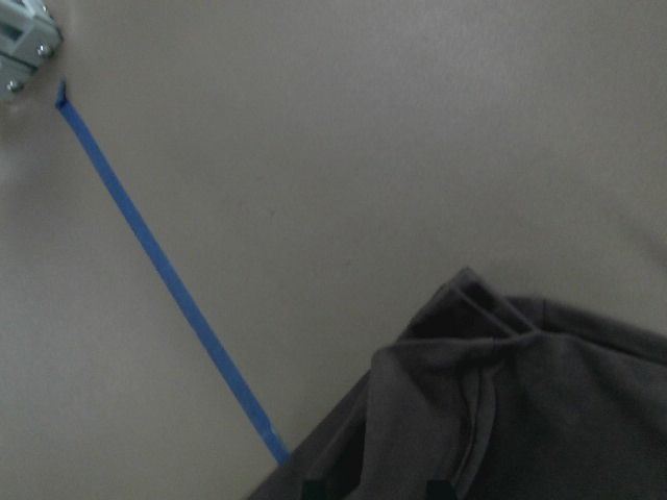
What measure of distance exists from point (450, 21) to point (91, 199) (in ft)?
0.77

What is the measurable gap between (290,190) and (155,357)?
0.413 feet

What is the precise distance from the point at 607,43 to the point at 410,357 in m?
0.16

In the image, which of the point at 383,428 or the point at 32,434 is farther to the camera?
the point at 32,434

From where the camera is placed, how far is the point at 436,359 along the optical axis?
21.7 centimetres

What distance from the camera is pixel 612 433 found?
197 millimetres

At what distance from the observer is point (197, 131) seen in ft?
0.91

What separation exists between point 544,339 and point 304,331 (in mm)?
113

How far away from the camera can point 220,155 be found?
27.1 cm

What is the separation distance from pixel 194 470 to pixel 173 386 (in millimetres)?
47

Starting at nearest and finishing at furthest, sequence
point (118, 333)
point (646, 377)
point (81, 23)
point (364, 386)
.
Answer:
point (646, 377) < point (364, 386) < point (118, 333) < point (81, 23)

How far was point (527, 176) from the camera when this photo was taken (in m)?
0.22

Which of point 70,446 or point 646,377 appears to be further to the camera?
point 70,446

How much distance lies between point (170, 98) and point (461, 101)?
0.17 m

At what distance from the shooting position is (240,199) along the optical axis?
0.27 m

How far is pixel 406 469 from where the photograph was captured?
0.21 m

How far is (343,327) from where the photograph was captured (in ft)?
0.79

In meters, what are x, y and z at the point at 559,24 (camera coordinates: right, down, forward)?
(0.100, -0.100, 0.215)

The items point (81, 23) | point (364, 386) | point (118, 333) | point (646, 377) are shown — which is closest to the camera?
point (646, 377)

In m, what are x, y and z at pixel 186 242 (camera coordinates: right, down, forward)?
(-0.085, -0.004, 0.276)

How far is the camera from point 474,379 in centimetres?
21.6

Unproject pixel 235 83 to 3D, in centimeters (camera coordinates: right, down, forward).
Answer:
(-5.6, -9.3, 27.1)
